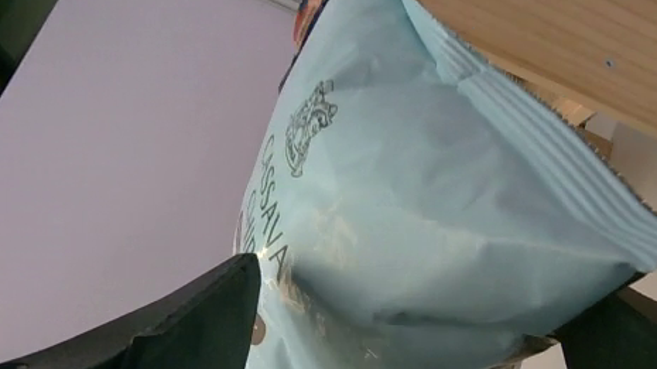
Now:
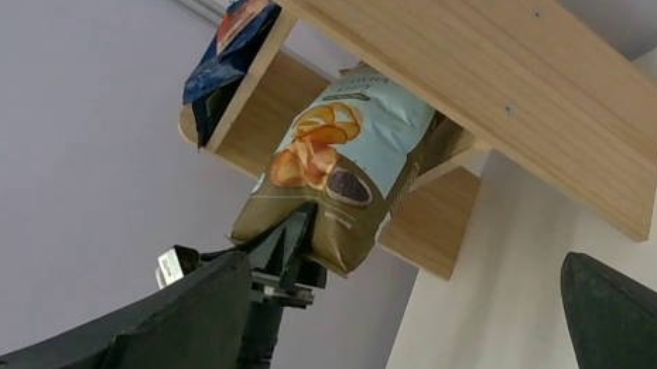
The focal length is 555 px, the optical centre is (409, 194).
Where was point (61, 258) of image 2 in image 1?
[205, 262]
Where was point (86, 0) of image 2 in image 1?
[203, 21]
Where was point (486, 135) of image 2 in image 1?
[583, 98]
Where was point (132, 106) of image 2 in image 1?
[251, 114]
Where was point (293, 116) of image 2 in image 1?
hidden
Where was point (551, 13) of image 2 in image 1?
out of view
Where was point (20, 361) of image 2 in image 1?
on the gripper
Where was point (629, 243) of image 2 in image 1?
out of view
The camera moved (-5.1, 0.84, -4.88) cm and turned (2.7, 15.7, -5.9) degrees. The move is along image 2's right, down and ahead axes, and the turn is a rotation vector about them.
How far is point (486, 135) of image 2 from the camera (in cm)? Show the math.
Same point in image 1: (583, 98)
Lens distortion: small
With the camera's turn undone = (583, 98) rotated by (-2.7, -15.7, 5.9) degrees = (432, 138)
Disparity in x = 432 − 486 = -54 px
Pixels from centre = 432 − 409 = 23 px
Depth = (focal length × move right − pixels from centre × move ahead) / disparity = (555 × (-5.1) − 23 × (-4.88)) / (-54) = (-2830.5 − (-112.24)) / (-54) = -2718.26 / (-54) = 50.3 cm
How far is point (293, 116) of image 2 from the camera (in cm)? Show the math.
Same point in image 1: hidden, so can't triangulate
Depth ≈ 83.6 cm
